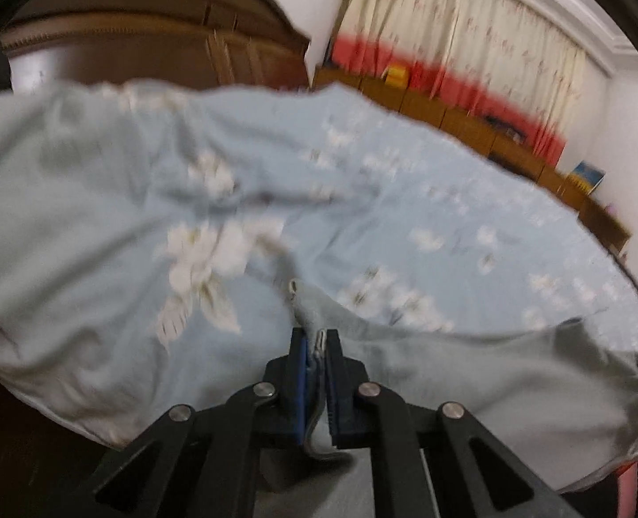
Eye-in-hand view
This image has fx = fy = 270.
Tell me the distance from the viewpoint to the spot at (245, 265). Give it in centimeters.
21.4 cm
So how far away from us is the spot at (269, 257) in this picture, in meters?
0.227 m
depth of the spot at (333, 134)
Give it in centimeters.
62.7 cm
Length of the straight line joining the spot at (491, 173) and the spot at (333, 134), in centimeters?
89.0 cm
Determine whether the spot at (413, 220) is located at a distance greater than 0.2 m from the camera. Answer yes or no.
Yes
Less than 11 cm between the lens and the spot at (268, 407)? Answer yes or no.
Yes
